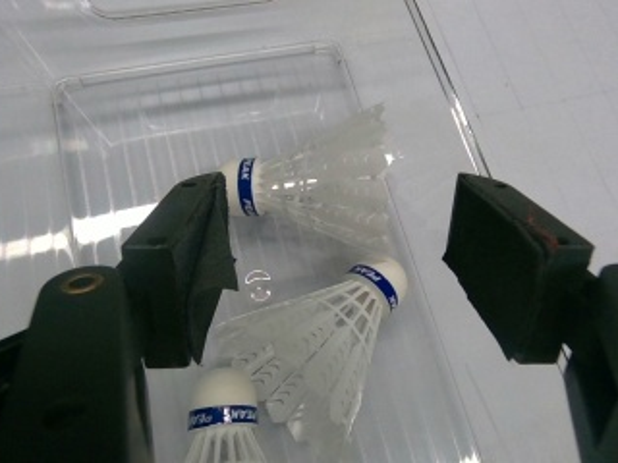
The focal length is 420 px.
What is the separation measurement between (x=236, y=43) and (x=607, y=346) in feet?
0.743

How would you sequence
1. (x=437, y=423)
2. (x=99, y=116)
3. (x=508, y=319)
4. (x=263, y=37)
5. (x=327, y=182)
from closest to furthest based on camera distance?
(x=508, y=319) < (x=327, y=182) < (x=437, y=423) < (x=99, y=116) < (x=263, y=37)

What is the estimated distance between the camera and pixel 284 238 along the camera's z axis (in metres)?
0.205

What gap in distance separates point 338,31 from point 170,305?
21.4 centimetres

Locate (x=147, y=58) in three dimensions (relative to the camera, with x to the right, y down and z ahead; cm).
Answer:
(-8.6, -9.2, 22.4)

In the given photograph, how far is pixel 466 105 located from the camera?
24.0 cm

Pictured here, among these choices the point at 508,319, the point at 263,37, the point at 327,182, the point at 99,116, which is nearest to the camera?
the point at 508,319

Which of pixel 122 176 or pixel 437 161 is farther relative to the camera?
pixel 437 161

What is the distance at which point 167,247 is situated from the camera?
7.6cm

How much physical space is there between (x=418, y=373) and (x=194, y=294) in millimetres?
139

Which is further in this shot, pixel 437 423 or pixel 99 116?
pixel 99 116

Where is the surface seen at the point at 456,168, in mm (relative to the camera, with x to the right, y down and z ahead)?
(81, -34, 227)

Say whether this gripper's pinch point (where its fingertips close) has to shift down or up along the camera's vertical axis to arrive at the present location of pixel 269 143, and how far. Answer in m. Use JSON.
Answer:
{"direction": "up", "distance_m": 0.041}

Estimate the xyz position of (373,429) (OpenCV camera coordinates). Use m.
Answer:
(0.029, 0.088, 0.184)

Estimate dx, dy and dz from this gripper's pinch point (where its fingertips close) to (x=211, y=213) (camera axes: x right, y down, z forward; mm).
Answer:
(-30, 0, -9)

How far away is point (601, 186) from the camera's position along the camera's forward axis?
0.235 metres

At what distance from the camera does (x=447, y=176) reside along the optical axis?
0.737 ft

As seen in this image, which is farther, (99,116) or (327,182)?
(99,116)

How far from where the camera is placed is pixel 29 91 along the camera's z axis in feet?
0.694

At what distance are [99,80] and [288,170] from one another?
12.0 centimetres

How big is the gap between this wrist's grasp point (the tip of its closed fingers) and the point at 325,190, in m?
0.060

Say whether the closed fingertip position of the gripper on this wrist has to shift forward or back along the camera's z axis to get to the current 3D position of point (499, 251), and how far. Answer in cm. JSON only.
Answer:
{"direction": "back", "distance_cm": 1.8}

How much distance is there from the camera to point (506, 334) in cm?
8.8

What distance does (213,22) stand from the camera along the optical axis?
0.773ft

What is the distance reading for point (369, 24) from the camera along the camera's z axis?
0.248 m

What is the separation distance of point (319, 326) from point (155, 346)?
0.076m

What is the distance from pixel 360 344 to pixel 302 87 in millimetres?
145
